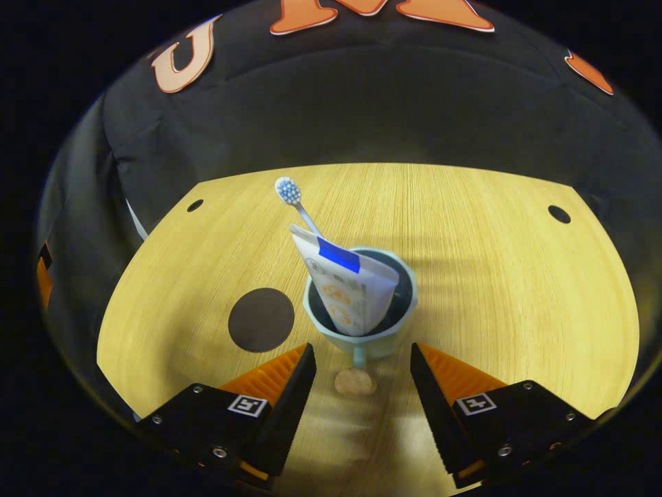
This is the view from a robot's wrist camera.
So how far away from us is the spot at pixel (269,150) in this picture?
roughly 0.440 meters
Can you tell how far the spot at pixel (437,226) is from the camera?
roughly 0.279 meters
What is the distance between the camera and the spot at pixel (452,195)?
roughly 0.318 meters
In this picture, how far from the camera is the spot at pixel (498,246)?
roughly 0.232 meters
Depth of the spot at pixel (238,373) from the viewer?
roughly 0.196 meters
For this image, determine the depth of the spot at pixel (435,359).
roughly 0.107 meters
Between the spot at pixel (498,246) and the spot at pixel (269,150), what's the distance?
roughly 0.479 meters
